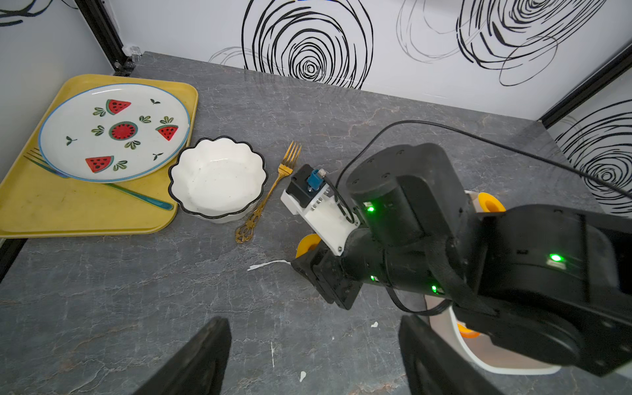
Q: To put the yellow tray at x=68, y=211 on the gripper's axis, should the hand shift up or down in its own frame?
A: down
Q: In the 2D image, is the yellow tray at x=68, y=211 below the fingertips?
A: no
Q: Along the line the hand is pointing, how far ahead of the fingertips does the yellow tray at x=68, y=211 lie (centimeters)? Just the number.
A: 20.8
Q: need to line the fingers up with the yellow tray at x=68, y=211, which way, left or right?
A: left
